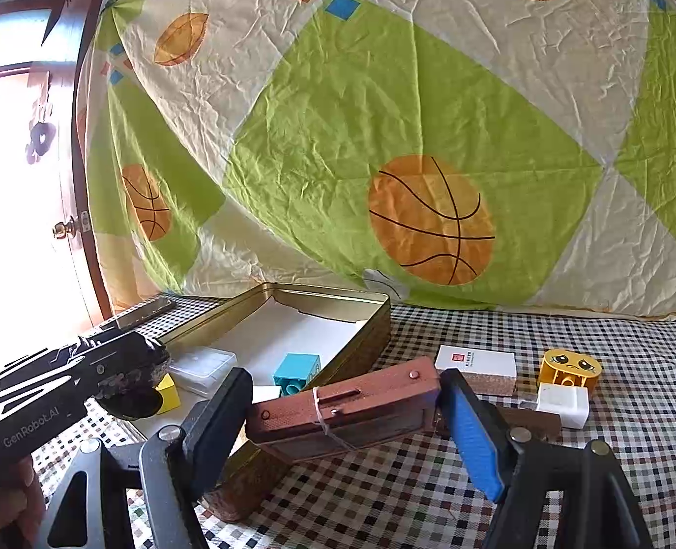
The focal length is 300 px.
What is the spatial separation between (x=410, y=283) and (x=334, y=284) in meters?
0.122

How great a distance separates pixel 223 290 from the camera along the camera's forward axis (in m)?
0.513

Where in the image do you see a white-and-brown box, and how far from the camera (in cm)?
(477,366), 23.9 cm

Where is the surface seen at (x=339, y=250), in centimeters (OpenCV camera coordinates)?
(0.2, -3.3, 41.0)

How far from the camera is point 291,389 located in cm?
24.3

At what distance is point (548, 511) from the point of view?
0.109 meters

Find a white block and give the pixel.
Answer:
(563, 403)

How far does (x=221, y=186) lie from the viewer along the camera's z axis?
451mm

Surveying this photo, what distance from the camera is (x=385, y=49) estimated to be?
296 millimetres

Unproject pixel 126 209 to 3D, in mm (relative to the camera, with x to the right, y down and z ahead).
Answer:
(-456, -147, 526)

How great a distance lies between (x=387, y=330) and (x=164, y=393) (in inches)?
9.73

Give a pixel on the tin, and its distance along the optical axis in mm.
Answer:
(368,332), 293 mm

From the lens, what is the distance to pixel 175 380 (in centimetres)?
26.5

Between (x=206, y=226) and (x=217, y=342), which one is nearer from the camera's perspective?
(x=217, y=342)

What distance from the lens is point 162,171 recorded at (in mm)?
470

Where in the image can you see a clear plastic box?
(204, 364)

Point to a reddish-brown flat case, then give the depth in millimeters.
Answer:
[344,408], 97 millimeters

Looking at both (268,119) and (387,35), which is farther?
(268,119)

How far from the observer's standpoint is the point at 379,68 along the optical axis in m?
0.306

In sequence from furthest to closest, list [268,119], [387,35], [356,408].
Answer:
[268,119] → [387,35] → [356,408]

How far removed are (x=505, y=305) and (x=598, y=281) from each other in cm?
14.3

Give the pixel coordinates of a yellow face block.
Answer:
(569, 366)

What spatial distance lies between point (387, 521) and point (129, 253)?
734mm
